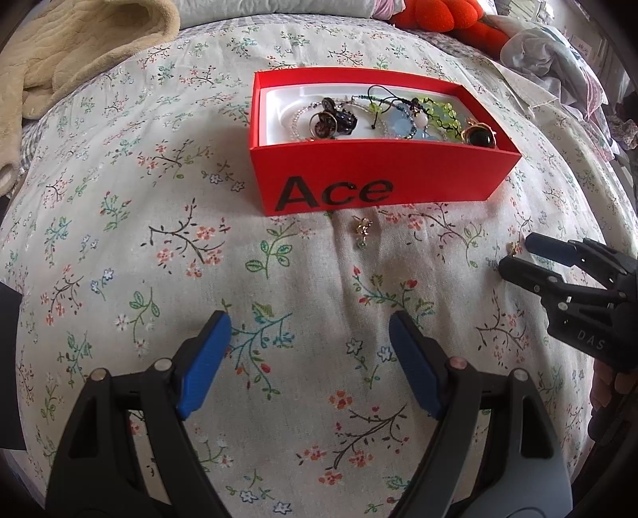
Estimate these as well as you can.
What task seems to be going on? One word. Tidying
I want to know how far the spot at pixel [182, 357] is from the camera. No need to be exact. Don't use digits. Seven centimetres.
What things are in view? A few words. Red box, jewelry, floral cloth, black grippers, beige fabric, orange plush
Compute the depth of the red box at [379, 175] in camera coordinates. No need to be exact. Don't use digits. Thirteen centimetres.
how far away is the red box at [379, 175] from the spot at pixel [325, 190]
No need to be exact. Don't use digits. Three centimetres.
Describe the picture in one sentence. Black gripper jaws with blue pads reach over a floral cloth toward an open red box of jewelry, with a small gold-coloured piece lying just in front of it.
